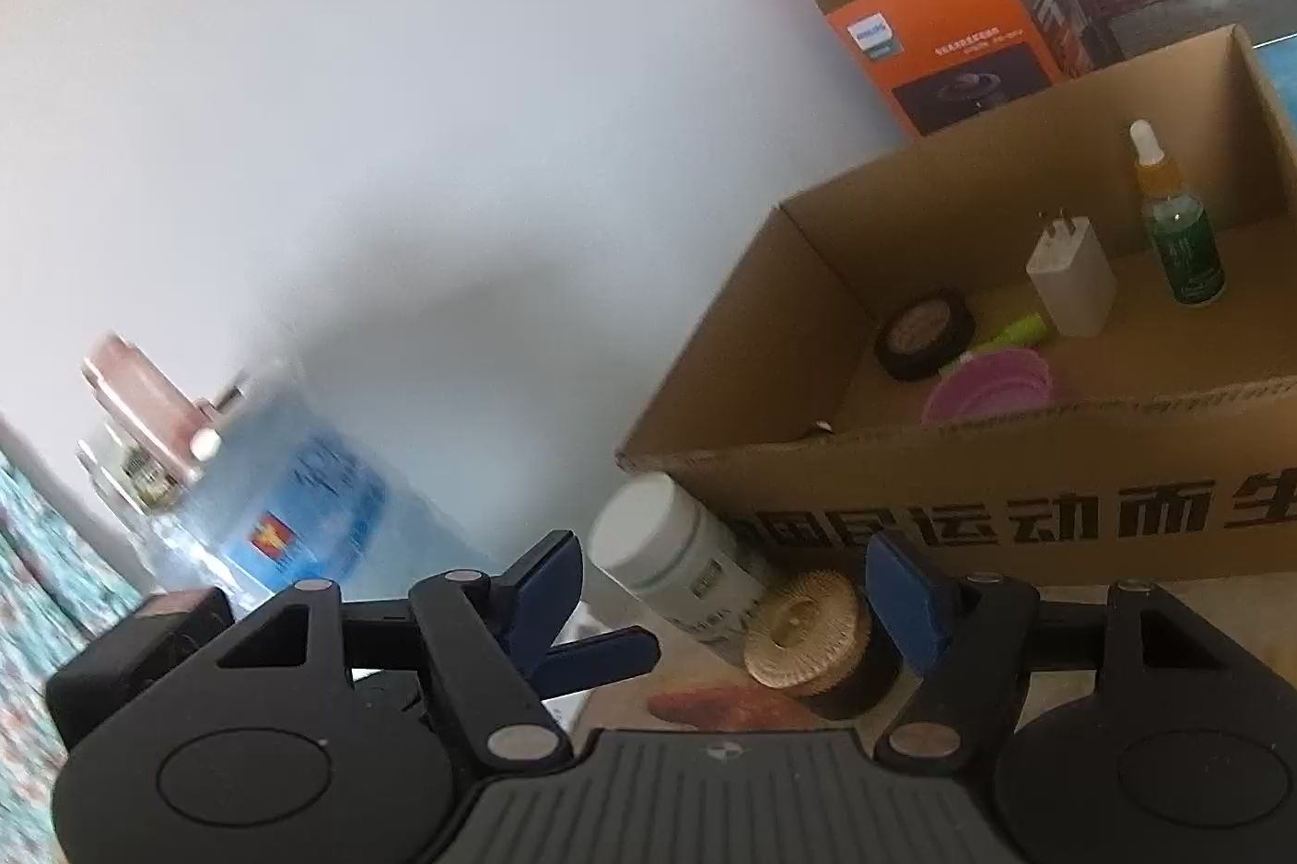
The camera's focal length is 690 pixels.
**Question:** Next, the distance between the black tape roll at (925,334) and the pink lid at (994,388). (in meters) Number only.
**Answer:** 0.08

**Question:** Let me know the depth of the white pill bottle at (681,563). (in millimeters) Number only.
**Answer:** 274

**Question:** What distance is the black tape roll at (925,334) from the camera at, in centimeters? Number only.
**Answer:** 40

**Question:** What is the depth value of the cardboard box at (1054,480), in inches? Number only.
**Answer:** 7

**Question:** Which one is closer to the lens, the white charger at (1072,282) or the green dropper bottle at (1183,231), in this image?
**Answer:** green dropper bottle

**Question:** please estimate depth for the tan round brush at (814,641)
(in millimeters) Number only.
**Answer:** 255

